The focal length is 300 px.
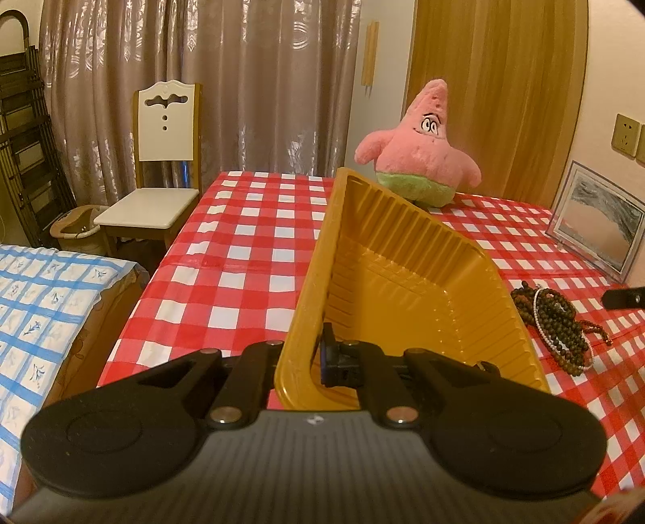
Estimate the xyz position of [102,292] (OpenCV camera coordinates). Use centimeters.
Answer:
(-55.5, 9.4, 63.5)

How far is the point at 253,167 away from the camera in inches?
57.24

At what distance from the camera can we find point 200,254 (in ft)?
1.149

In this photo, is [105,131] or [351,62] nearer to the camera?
[351,62]

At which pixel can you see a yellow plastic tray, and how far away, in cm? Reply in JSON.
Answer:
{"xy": [403, 282], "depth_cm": 31.2}

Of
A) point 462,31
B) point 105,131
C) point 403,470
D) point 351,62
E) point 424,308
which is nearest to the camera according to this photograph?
point 403,470

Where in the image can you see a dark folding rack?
(20, 141)

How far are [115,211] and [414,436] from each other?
1446mm

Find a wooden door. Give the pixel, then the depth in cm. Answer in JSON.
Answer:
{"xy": [496, 81], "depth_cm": 48.6}

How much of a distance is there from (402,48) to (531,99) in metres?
0.331

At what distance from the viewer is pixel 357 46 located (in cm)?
108.1

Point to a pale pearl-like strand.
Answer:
(535, 307)

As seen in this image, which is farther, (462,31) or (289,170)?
(289,170)

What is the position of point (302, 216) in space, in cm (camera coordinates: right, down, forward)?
(-2.0, -6.0, 46.1)

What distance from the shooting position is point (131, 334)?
237 millimetres

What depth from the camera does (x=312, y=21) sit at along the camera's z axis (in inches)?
40.92

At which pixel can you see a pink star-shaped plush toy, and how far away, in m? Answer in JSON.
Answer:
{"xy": [423, 161], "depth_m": 0.470}

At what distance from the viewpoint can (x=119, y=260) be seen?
768mm

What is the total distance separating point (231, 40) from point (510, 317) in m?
1.483

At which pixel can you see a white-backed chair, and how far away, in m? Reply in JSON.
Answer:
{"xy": [153, 207], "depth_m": 1.187}

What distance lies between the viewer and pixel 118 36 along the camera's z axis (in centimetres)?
97.9

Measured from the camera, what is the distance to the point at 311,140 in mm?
1377

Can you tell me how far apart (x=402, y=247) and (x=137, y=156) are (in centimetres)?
148.1
